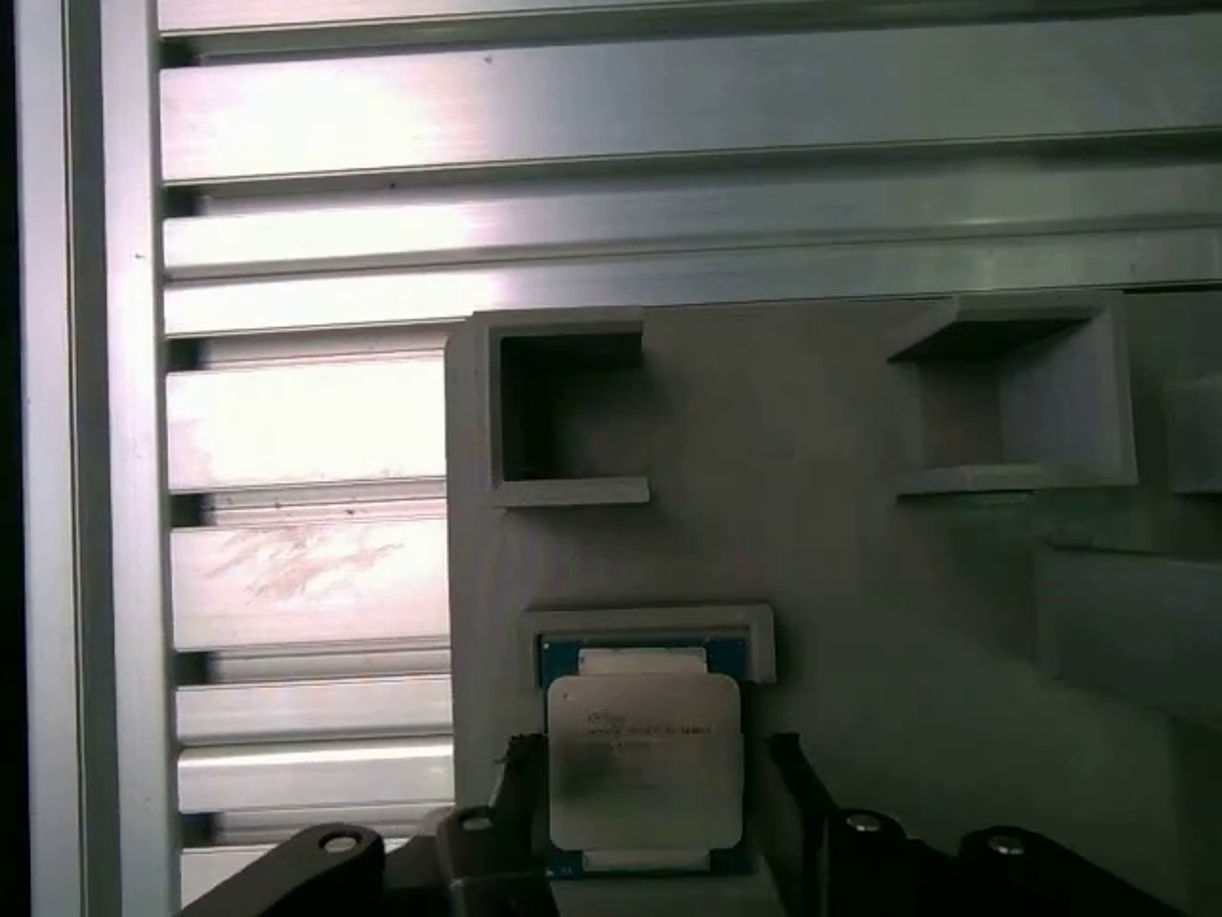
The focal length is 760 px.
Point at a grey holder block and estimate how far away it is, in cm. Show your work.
Location: (1016, 383)
Endpoints: (912, 398), (1127, 386)
Apparent size = √((1127 - 912)² + (398 - 386)²) = 215 px
True size ≈ 4.7 cm
Depth = focal length · true size / apparent size = 760 · 4.7 / 215 = 16.6 cm
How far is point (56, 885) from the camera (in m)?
0.18
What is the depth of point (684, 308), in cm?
18.7
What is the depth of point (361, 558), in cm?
19.0
